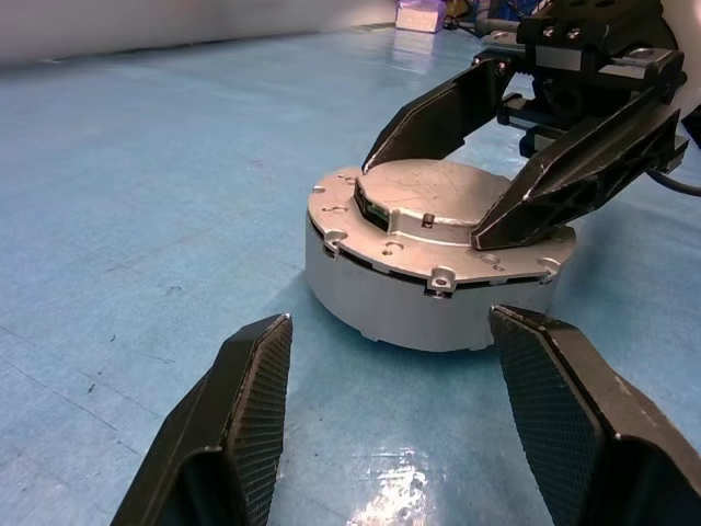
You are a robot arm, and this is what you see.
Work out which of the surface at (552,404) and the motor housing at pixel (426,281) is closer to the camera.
The surface at (552,404)

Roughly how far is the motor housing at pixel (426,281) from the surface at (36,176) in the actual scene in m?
0.237 metres

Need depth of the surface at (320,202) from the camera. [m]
0.150 metres

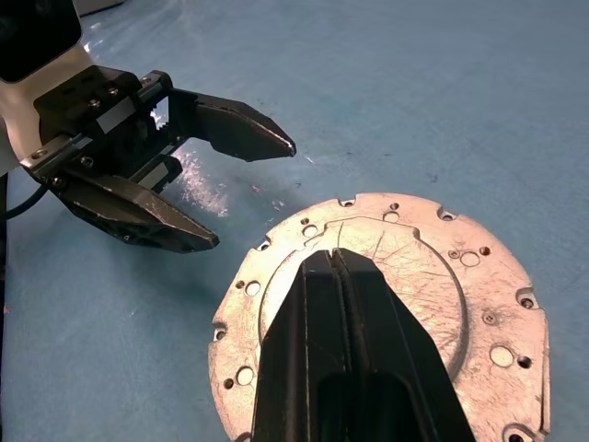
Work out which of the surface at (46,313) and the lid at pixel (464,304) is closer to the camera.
The lid at pixel (464,304)

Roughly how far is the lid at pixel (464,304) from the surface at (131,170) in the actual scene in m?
0.157 metres

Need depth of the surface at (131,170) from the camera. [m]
0.180 metres

